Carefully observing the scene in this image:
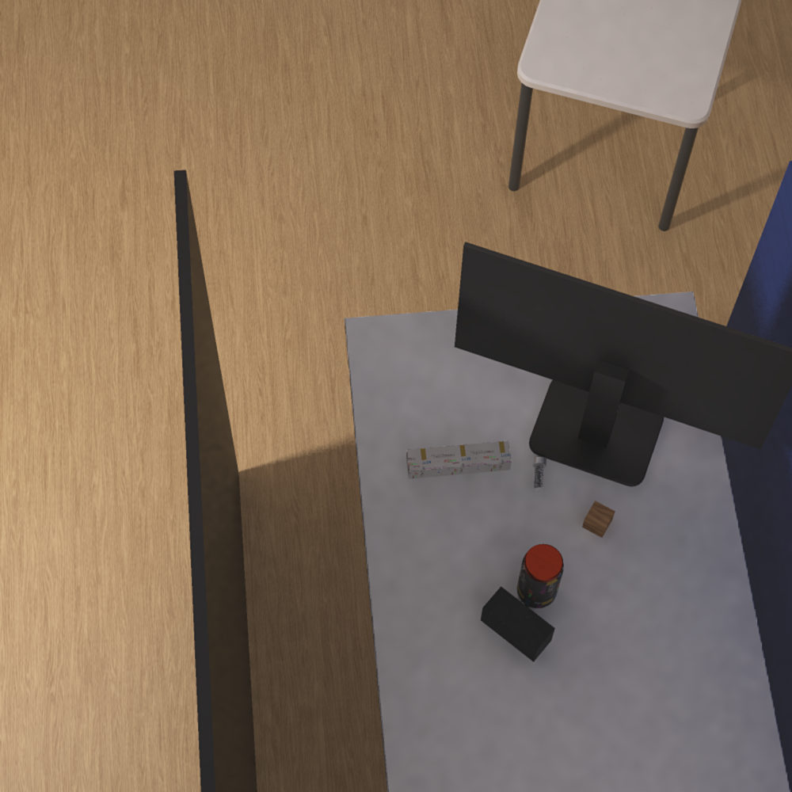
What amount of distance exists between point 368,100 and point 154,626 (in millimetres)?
1463

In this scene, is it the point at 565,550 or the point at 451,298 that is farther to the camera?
the point at 451,298

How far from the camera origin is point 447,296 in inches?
162.39

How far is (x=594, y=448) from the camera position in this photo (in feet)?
10.37

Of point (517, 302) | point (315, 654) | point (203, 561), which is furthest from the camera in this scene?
point (315, 654)

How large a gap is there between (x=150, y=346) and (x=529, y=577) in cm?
144.8

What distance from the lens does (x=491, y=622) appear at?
2.99m

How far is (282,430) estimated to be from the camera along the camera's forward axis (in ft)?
13.01

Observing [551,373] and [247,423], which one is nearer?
[551,373]

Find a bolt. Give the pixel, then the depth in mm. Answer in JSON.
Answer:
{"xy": [538, 472], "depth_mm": 3128}

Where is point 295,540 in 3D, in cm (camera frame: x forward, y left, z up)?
(384.5, 22.3, -32.1)

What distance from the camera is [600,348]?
2.90m

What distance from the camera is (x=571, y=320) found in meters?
2.86

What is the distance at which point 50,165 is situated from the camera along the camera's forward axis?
427.6 cm

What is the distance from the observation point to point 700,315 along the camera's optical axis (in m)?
4.11

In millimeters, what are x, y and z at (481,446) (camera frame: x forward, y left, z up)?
(3132, -156, -91)

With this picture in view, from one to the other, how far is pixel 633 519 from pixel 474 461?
0.995ft

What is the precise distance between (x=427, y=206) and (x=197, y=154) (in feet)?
1.93
